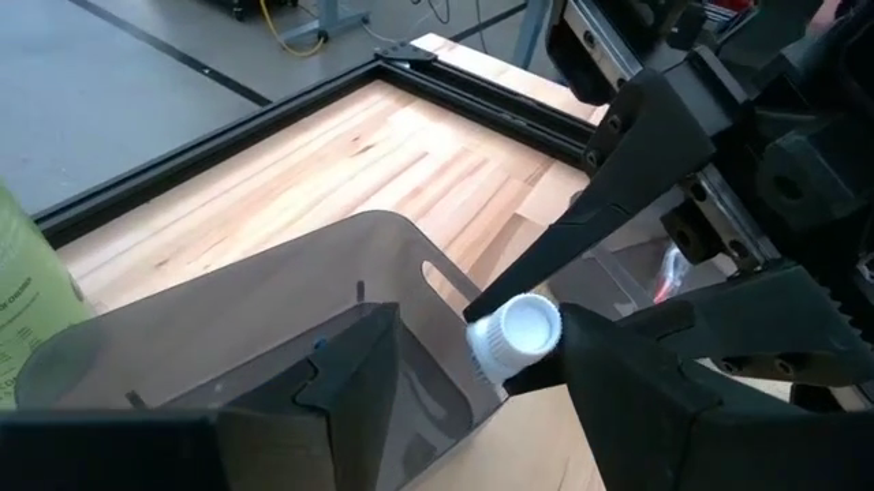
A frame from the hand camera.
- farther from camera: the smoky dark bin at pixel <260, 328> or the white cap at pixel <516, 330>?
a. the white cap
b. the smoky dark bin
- b.
